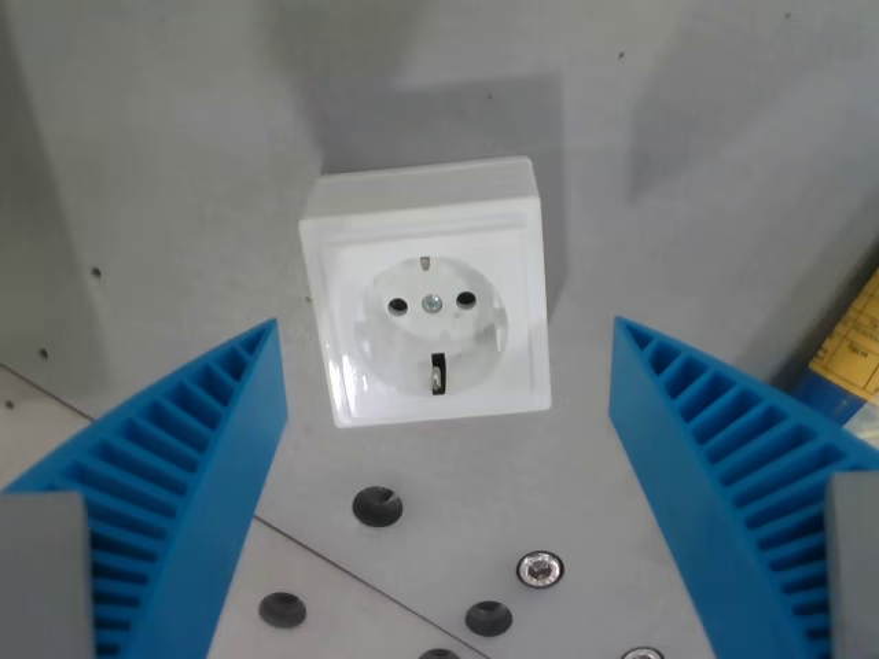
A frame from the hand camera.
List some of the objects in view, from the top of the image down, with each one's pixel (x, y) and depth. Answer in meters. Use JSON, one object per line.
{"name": "white power socket", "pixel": [427, 283], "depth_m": 0.221}
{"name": "metal screw", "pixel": [431, 304], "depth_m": 0.228}
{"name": "yellow and blue object", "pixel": [842, 376], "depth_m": 0.249}
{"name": "metal screw", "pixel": [537, 570], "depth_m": 0.310}

